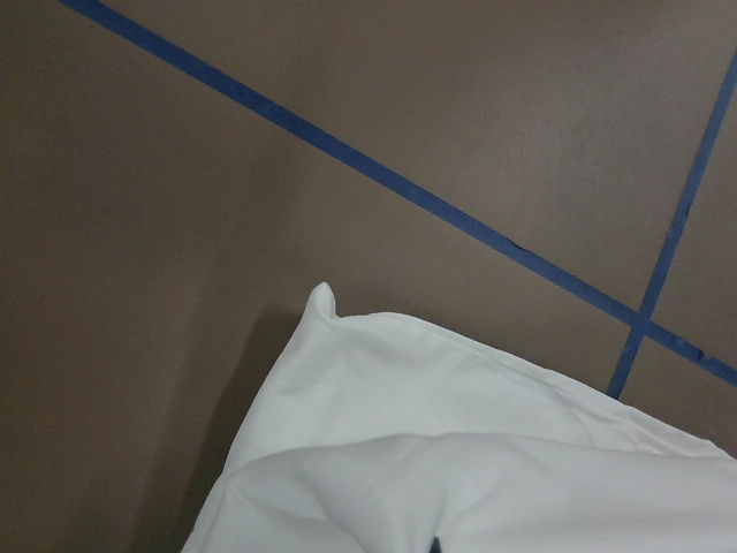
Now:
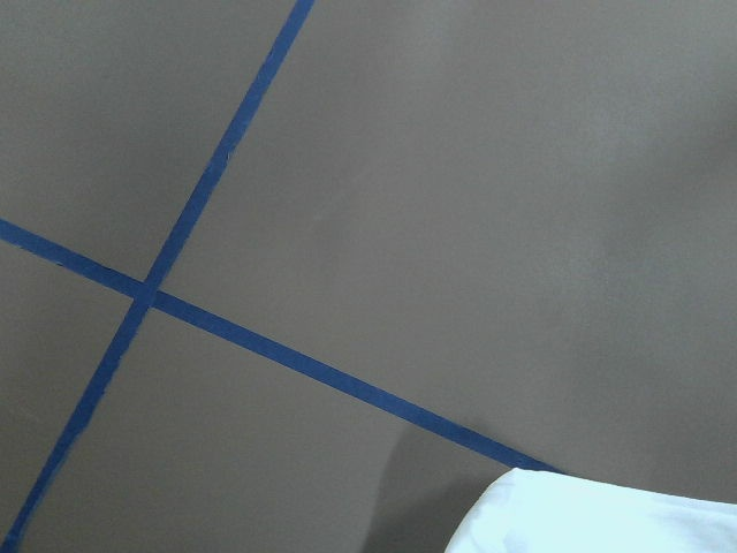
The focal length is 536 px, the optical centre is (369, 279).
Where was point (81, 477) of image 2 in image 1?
out of view
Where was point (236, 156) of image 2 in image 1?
out of view
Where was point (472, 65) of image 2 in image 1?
out of view
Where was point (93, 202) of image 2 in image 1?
out of view
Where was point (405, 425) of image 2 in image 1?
[290, 135]
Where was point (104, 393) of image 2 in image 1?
out of view
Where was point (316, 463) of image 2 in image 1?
[188, 160]
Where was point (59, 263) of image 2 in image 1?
out of view
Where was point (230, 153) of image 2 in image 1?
out of view
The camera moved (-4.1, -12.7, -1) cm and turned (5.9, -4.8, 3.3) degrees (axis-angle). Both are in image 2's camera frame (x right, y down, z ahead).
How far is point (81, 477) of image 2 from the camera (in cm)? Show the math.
In image 1: out of view, so can't triangulate
Estimated depth ≈ 27.1 cm
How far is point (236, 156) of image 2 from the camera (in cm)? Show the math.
In image 1: out of view, so can't triangulate
Estimated depth ≈ 31.0 cm
